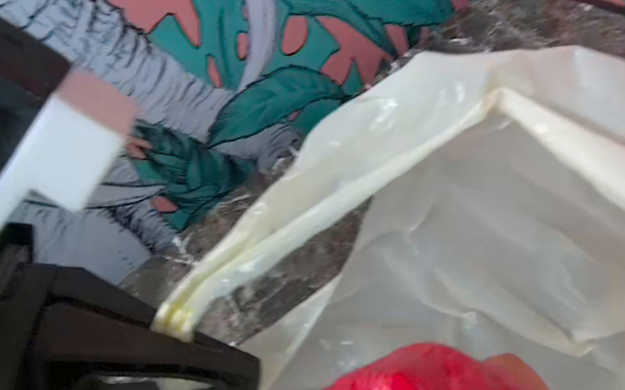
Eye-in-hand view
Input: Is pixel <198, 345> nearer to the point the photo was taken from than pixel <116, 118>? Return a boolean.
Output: False
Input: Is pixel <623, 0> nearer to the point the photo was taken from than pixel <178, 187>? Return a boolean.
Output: True
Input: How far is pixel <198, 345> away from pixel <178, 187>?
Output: 504mm.
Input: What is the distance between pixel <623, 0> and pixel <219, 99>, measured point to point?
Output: 482mm.
